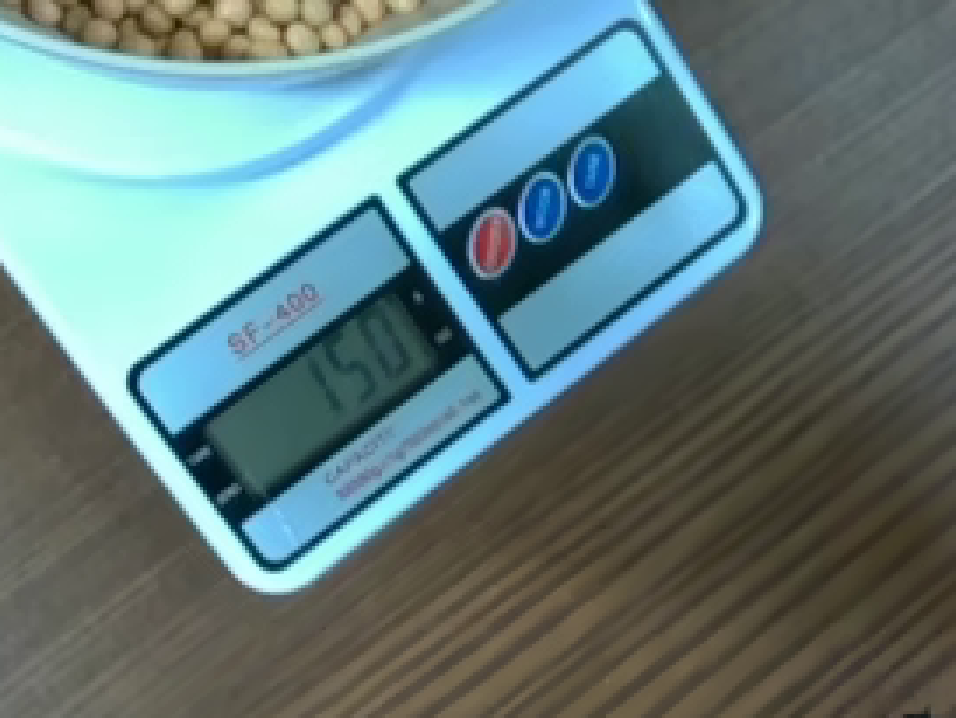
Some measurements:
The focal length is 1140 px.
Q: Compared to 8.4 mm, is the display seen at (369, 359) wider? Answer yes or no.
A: yes
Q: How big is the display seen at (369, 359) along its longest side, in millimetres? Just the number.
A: 51
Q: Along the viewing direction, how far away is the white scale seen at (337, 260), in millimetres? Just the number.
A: 248
